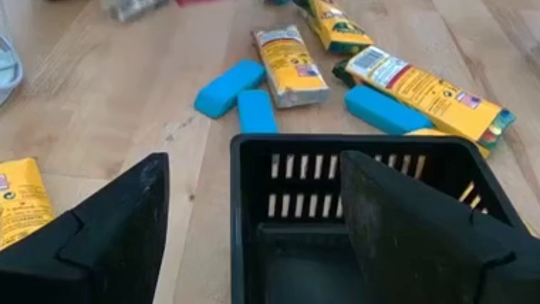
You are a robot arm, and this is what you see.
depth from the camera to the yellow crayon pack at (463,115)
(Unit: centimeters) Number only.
29.3
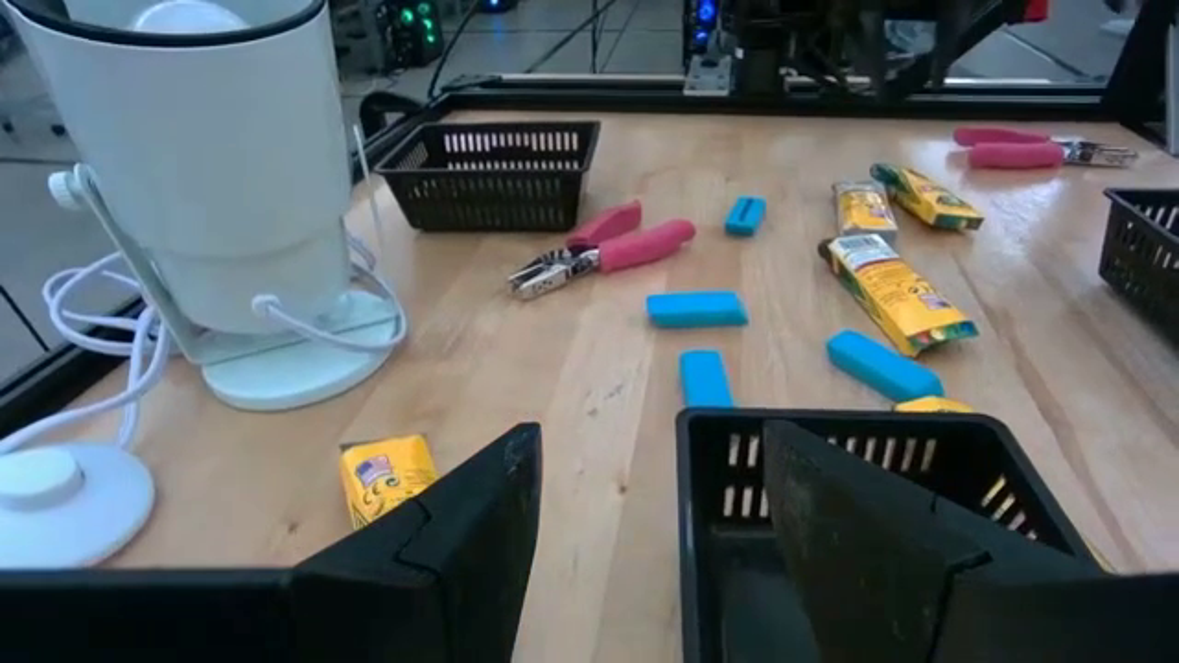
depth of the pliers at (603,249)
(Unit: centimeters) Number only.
41.1
